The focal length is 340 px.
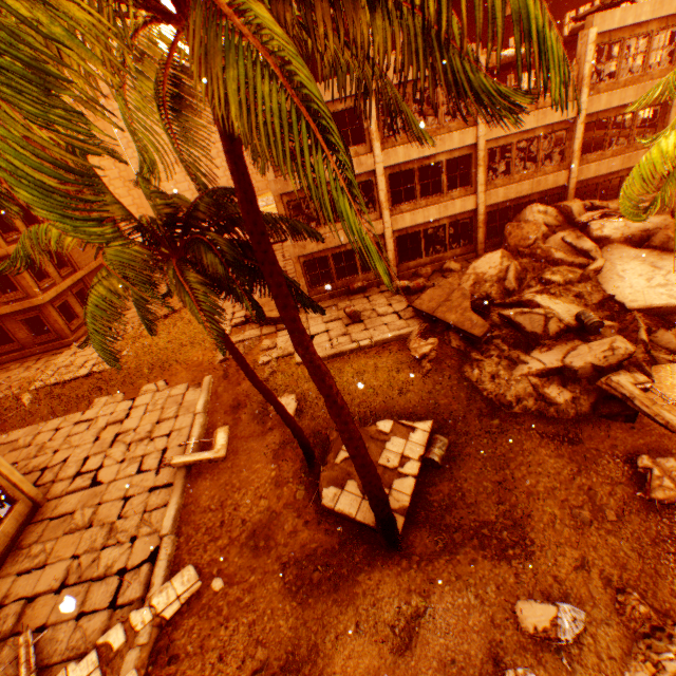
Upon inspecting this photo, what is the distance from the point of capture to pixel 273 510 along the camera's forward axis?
9.34 meters

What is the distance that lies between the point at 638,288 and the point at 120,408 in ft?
72.7

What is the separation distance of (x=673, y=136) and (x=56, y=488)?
21.1 m

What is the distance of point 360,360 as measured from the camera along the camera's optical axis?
13453 millimetres

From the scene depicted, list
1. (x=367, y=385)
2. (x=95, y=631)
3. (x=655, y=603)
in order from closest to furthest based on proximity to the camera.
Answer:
1. (x=655, y=603)
2. (x=95, y=631)
3. (x=367, y=385)

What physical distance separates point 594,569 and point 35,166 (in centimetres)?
1027

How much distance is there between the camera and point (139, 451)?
41.8 ft

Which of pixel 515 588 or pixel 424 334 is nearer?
pixel 515 588

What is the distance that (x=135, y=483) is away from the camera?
11.5m

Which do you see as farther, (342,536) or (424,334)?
(424,334)

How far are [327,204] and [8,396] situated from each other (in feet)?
75.3

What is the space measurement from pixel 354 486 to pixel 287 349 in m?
7.63

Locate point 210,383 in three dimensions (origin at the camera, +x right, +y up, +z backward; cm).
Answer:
(-584, -211, -1551)

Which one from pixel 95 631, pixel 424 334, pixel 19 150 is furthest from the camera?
pixel 424 334

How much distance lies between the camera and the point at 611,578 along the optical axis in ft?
21.4

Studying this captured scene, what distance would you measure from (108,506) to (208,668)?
20.8 feet

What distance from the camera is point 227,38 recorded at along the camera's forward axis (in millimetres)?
2895

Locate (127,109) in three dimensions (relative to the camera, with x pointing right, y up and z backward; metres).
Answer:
(-3.39, 3.68, -5.43)

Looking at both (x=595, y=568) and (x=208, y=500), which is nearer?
(x=595, y=568)

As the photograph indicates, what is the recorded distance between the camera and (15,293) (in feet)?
68.5

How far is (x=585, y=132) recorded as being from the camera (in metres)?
26.2

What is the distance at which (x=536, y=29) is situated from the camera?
3.17 meters

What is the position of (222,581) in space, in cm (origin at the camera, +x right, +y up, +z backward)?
(-280, -589, -818)
